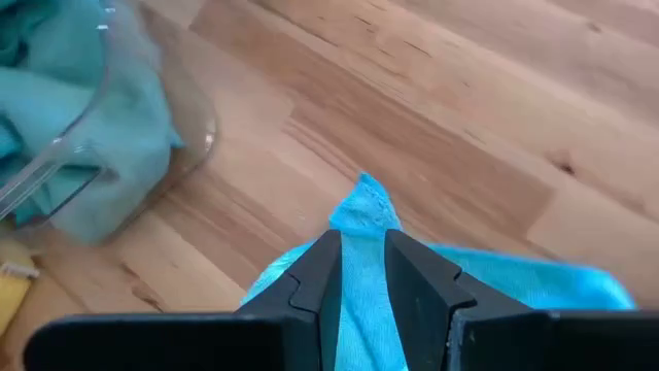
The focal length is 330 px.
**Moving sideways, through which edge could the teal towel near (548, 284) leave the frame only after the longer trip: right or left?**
left

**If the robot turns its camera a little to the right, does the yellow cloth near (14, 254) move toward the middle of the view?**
no

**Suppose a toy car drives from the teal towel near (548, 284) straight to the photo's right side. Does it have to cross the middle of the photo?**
no

